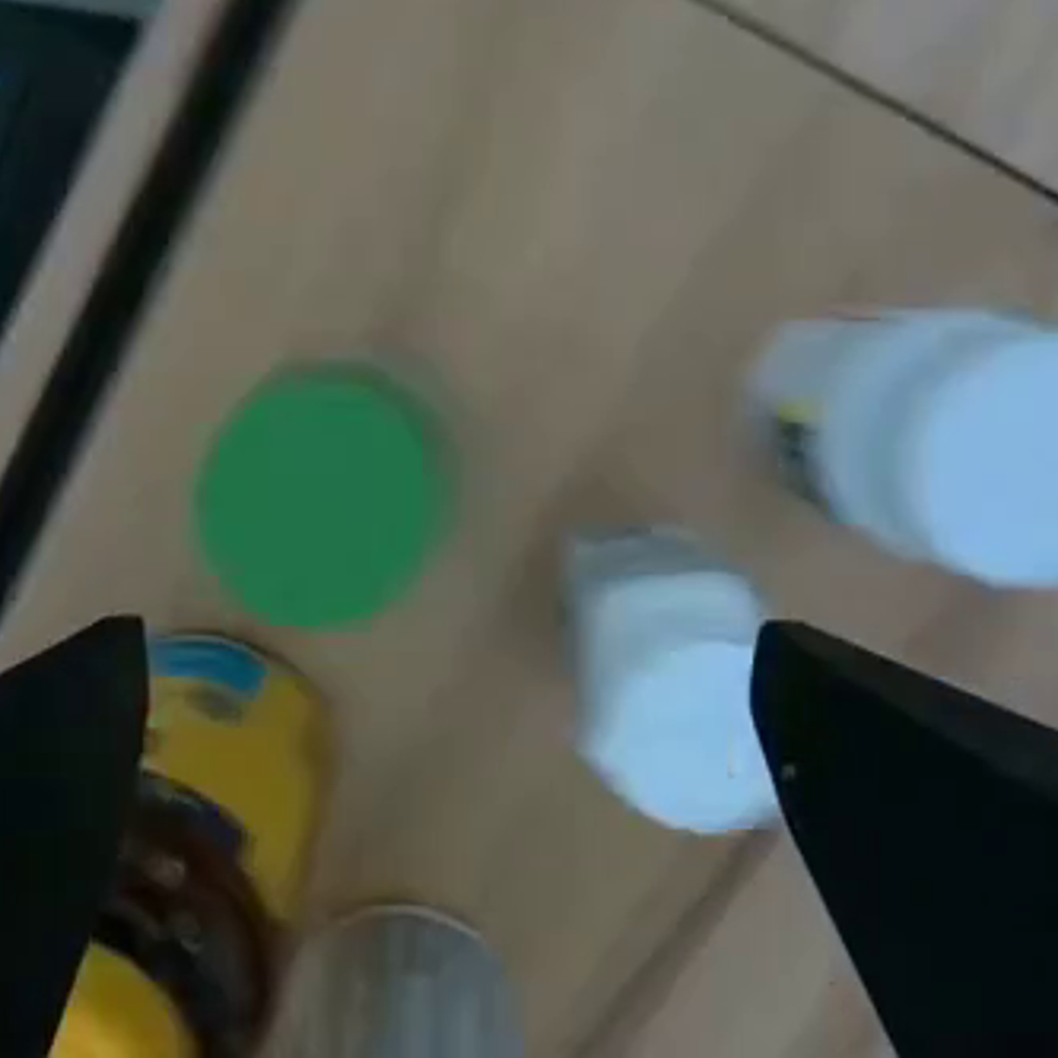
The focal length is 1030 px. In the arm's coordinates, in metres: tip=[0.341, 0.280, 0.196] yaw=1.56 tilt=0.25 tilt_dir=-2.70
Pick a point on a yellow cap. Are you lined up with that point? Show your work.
Yellow cap: at (122, 999)
Going straight down, the gripper lands at: (488, 494)
Offset right in the picture ≈ -0.056 m
Offset up in the picture ≈ -0.067 m
Picture right, in the arm's axes = (cos(yaw), sin(yaw)) = (cos(1.56), sin(1.56)) = (0.011, 1.000)
Picture up, in the arm's axes = (-sin(yaw), cos(yaw)) = (-1.000, 0.011)
Move = offset right × picture right + offset up × picture up = -0.056 × (0.011, 1.000) + (-0.067) × (-1.000, 0.011) = (0.066, -0.057) m
Target = tip + move = (0.341, 0.280) + (0.066, -0.057) = (0.407, 0.223) m
Length of the move = √(0.066² + (-0.057)²) = 0.087 m
Lined up (within 0.02 m)? 0.087 ≥ 0.02, so no
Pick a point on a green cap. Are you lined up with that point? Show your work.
Green cap: at (332, 433)
Going straight down, the gripper lands at: (488, 494)
Offset right in the picture ≈ -0.034 m
Offset up in the picture ≈ 0.019 m
Picture right, in the arm's axes = (cos(yaw), sin(yaw)) = (cos(1.56), sin(1.56)) = (0.011, 1.000)
Picture up, in the arm's axes = (-sin(yaw), cos(yaw)) = (-1.000, 0.011)
Move = offset right × picture right + offset up × picture up = -0.034 × (0.011, 1.000) + 0.019 × (-1.000, 0.011) = (-0.019, -0.034) m
Target = tip + move = (0.341, 0.280) + (-0.019, -0.034) = (0.322, 0.246) m
Length of the move = √((-0.019)² + (-0.034)²) = 0.039 m
Lined up (within 0.02 m)? 0.039 ≥ 0.02, so no
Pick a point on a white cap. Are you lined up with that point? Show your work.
White cap: at (1046, 449)
Going straight down, the gripper lands at: (488, 494)
Offset right in the picture ≈ 0.090 m
Offset up in the picture ≈ 0.020 m
Picture right, in the arm's axes = (cos(yaw), sin(yaw)) = (cos(1.56), sin(1.56)) = (0.011, 1.000)
Picture up, in the arm's axes = (-sin(yaw), cos(yaw)) = (-1.000, 0.011)
Move = offset right × picture right + offset up × picture up = 0.090 × (0.011, 1.000) + 0.020 × (-1.000, 0.011) = (-0.019, 0.090) m
Target = tip + move = (0.341, 0.280) + (-0.019, 0.090) = (0.322, 0.370) m
Length of the move = √((-0.019)² + 0.090²) = 0.092 m
Lined up (within 0.02 m)? 0.092 ≥ 0.02, so no
